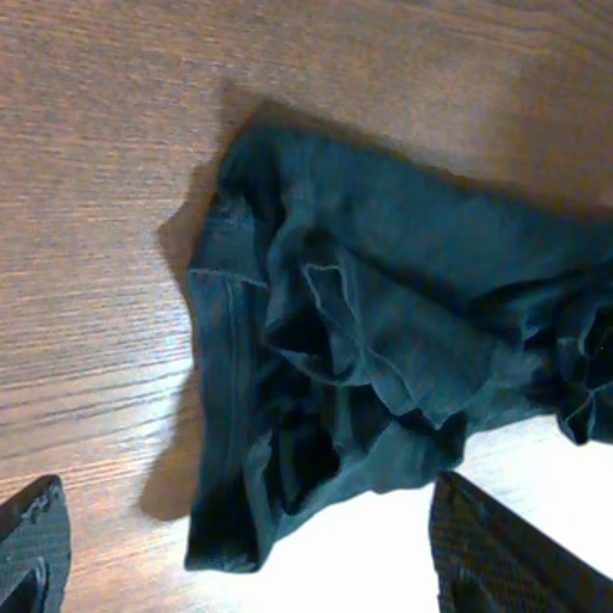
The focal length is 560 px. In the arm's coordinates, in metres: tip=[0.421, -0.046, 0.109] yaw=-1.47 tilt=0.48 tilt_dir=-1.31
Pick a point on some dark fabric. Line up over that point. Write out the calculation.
Dark fabric: at (424, 312)
Where the gripper would land: (96, 288)
Error right in the image ≈ 0.132 m
Error up in the image ≈ -0.022 m
Image right, in the arm's axes = (cos(yaw), sin(yaw)) = (cos(-1.47), sin(-1.47)) = (0.101, -0.995)
Image up, in the arm's axes = (-sin(yaw), cos(yaw)) = (0.995, 0.101)
Move = error right * image right + error up * image up = 0.132 * (0.101, -0.995) + (-0.022) * (0.995, 0.101) = (-0.009, -0.134) m
New position = tip + move = (0.421, -0.046) + (-0.009, -0.134) = (0.412, -0.180) m
Distance to move = sqrt((-0.009)^2 + (-0.134)^2) = 0.134 m
Lined up to begin with (within 0.02 m)? 0.134 >= 0.02, so no
